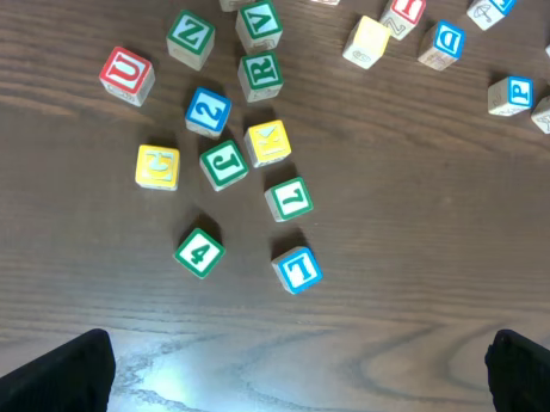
The blue-topped block @ (x=208, y=112) lies roughly 25.8 cm from the fingertips.
To line up with the yellow block @ (x=158, y=165), the gripper must shift left.
The forward distance from the fingertips along the approach axis to the yellow block @ (x=158, y=165) is 21.7 cm.
